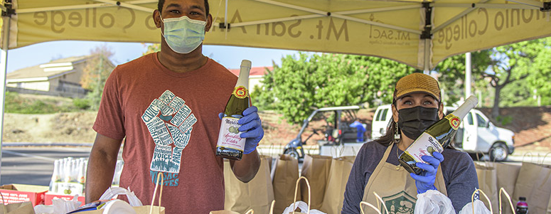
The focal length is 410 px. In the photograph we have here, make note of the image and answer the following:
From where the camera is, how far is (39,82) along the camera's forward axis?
4142 cm

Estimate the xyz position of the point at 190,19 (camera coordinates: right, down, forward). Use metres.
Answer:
(-0.40, -0.41, 1.90)

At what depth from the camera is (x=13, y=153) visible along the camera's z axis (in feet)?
59.9

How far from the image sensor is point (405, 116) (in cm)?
222

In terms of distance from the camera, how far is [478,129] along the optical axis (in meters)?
15.6

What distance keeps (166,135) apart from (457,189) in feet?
4.87

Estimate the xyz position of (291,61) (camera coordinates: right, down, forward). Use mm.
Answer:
(816, -2384, 21405)

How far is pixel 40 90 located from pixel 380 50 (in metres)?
39.3

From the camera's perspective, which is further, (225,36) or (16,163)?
(16,163)

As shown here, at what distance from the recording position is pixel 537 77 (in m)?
26.3

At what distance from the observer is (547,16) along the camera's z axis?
3.33m

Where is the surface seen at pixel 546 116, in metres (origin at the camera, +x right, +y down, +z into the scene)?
(18.87, 0.70, 28.49)

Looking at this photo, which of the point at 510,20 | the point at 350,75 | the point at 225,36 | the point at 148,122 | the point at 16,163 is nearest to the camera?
the point at 148,122

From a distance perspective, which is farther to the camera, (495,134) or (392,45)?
(495,134)

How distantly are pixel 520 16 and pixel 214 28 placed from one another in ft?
9.70

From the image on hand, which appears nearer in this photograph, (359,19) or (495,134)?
(359,19)

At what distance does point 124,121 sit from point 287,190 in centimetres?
291

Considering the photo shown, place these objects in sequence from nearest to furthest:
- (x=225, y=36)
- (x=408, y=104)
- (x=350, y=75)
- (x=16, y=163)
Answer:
(x=408, y=104)
(x=225, y=36)
(x=16, y=163)
(x=350, y=75)

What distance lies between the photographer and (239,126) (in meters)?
1.57

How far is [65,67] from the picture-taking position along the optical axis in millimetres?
43445

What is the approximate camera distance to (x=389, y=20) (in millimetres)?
4775

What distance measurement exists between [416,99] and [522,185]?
3711 mm

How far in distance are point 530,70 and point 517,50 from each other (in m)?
2.82
